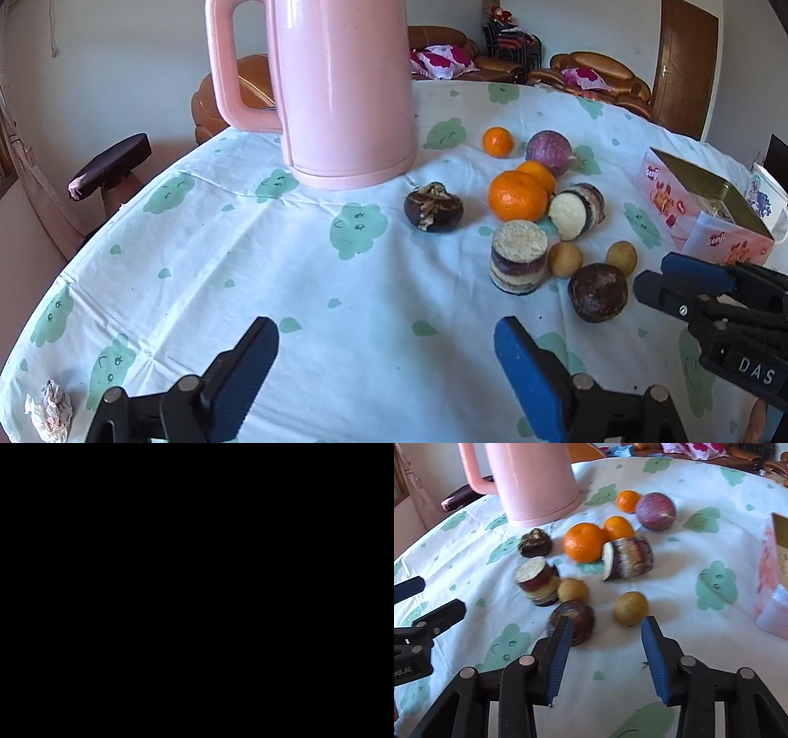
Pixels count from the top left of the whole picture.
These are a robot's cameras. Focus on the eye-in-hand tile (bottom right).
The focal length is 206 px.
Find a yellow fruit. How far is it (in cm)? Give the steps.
Position in the image: (631, 608)
Endpoints: (613, 609), (648, 609)
Size in the image = 648 - 613 = 35 px
Physical size ≈ 2.7 cm
Depth = focal length × physical size / size in the image = 206 × 2.7 / 35 = 15.9 cm
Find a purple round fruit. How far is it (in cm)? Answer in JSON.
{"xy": [656, 511], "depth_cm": 23.2}
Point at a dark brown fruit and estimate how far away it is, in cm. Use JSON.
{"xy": [571, 622], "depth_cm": 11.6}
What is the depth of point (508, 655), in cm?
14.8
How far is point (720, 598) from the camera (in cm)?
16.5
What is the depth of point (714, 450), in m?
2.13
